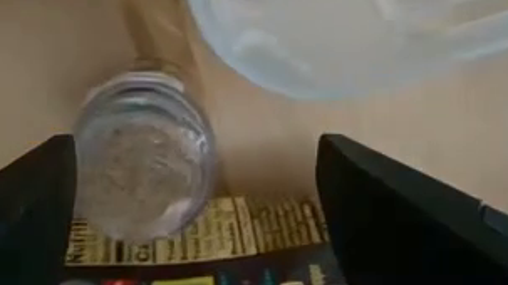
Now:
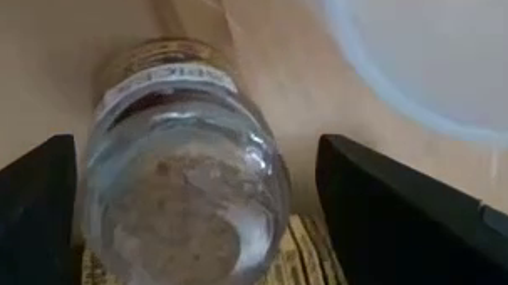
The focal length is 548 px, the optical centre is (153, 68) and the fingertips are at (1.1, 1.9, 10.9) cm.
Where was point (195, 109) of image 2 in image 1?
[146, 96]
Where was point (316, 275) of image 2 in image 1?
[247, 228]
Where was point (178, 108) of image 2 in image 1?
[134, 95]
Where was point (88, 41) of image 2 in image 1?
[82, 60]
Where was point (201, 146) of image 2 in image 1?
[146, 120]
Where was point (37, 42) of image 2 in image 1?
[43, 62]
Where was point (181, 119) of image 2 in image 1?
[134, 102]
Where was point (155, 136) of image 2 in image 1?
[113, 112]
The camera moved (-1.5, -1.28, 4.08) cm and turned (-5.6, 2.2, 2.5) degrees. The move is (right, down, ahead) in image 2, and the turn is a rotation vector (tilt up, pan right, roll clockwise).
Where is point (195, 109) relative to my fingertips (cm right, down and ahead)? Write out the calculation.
In image 1: (146, 96)
Lens distortion: small
Corrected for the turn = (146, 96) rotated by (5.6, -2.2, -2.5) degrees = (125, 43)
Disparity in x = 125 - 195 = -70 px
Pixels from centre = 125 - 153 = -28 px
Depth = (focal length * move right - pixels from centre * move ahead) / disparity = (548 * (-1.5) - (-28) * 4.08) / (-70) = (-822 - (-114.24)) / (-70) = -707.76 / (-70) = 10.1 cm
Right of the camera = (x - centre x) * depth / focal length = (195 - 153) * 10.1 / 548 = 0.8 cm
Down from the camera = (y - centre y) * depth / focal length = (109 - 68) * 10.1 / 548 = 0.8 cm
Offset = (right, down, depth) - fingertips = (0.8, 0.8, 10.1) - (1.1, 1.9, 10.9) = (-0.3, -1.1, -0.8) cm
Between the fingers? maybe
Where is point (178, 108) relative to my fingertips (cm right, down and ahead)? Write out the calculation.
In image 1: (134, 95)
Lens distortion: small
Corrected for the turn = (134, 95) rotated by (5.6, -2.2, -2.5) degrees = (113, 43)
Disparity in x = 113 - 178 = -65 px
Pixels from centre = 113 - 153 = -40 px
Depth = (focal length * move right - pixels from centre * move ahead) / disparity = (548 * (-1.5) - (-40) * 4.08) / (-65) = (-822 - (-163.2)) / (-65) = -658.8 / (-65) = 10.1 cm
Right of the camera = (x - centre x) * depth / focal length = (178 - 153) * 10.1 / 548 = 0.5 cm
Down from the camera = (y - centre y) * depth / focal length = (108 - 68) * 10.1 / 548 = 0.7 cm
Offset = (right, down, depth) - fingertips = (0.5, 0.7, 10.1) - (1.1, 1.9, 10.9) = (-0.6, -1.2, -0.8) cm
Between the fingers? maybe
